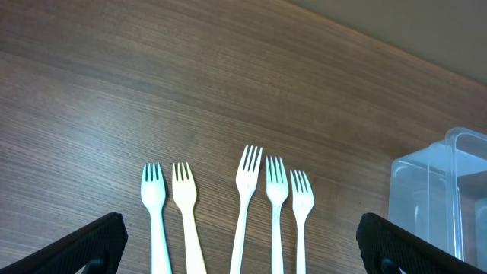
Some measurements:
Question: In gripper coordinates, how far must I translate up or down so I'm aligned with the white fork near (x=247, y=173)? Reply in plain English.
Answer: For the arm to point straight at the white fork near (x=247, y=173), its up/down shift in gripper coordinates is 0.102 meters down.

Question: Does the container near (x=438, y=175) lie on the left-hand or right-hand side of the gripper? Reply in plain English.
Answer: To line up with the container near (x=438, y=175), the gripper must shift right.

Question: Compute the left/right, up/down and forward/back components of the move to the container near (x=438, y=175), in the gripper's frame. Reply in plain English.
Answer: The TCP reaches the container near (x=438, y=175) after a tool-frame translation of 0.217 meters right, 0.085 meters down and 0.155 meters forward.

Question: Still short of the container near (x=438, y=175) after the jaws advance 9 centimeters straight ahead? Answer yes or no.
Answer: yes

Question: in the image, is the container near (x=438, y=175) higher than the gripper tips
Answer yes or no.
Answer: Yes.

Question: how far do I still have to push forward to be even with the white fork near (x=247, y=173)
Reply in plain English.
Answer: For the fingertips to be even with the white fork near (x=247, y=173), the arm must advance 0.184 meters.

